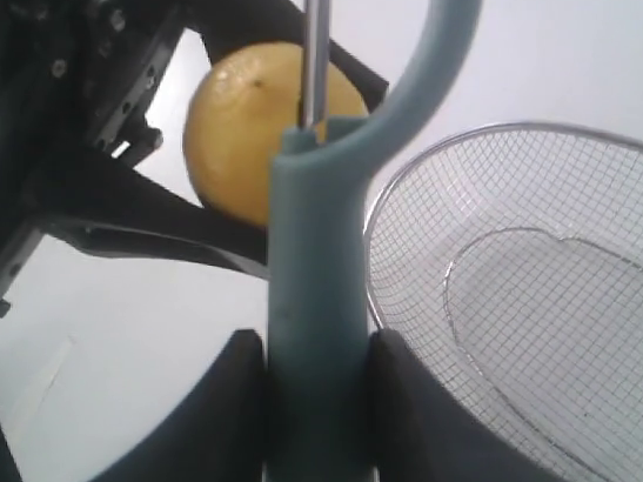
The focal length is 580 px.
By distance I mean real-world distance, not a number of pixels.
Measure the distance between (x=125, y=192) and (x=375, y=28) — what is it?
1.484ft

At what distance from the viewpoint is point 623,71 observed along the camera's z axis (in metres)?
0.470

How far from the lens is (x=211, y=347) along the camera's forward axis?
0.428 m

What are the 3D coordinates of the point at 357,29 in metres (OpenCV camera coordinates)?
(0.036, -0.208, 0.568)

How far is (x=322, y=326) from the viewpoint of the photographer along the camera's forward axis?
10.1cm

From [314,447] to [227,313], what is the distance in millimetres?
345

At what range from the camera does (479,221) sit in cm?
42.5

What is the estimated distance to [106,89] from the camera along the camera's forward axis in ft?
0.592

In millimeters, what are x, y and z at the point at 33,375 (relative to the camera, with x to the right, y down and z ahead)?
(-222, 103, 449)

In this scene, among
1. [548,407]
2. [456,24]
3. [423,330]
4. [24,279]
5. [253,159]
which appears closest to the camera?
[456,24]

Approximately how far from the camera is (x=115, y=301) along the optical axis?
467mm

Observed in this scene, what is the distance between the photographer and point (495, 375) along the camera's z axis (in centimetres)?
37.2

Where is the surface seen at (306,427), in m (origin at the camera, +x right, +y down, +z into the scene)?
(-0.003, 0.032, 0.101)

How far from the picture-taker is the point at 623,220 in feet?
1.278

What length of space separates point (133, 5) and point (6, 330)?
0.389 m

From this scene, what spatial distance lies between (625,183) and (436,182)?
0.389 ft

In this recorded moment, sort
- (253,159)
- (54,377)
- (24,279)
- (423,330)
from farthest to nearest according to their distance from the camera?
(24,279) > (54,377) > (423,330) > (253,159)

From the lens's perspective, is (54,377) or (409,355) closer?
(409,355)

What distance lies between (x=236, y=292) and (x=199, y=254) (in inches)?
10.22

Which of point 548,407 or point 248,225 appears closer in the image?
point 248,225

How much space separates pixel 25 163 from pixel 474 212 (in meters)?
0.326

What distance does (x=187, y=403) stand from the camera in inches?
3.56
